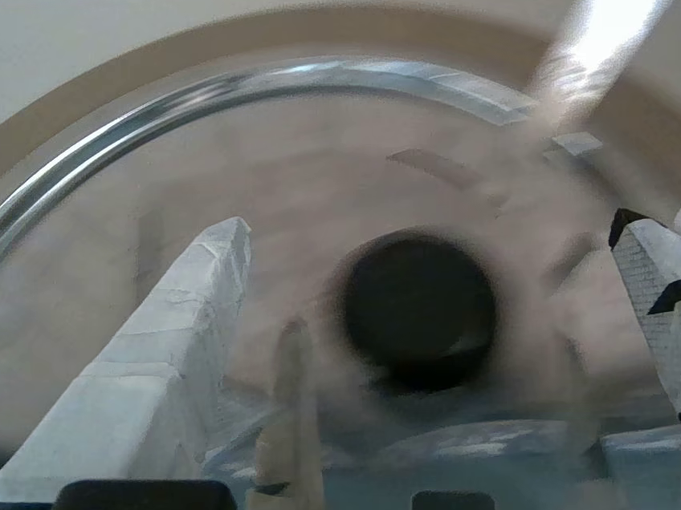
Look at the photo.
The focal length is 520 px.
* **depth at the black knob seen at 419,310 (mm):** 128
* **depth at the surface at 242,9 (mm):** 224
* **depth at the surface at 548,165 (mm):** 173
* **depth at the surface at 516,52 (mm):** 190
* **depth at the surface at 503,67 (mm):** 186
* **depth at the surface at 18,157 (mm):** 194
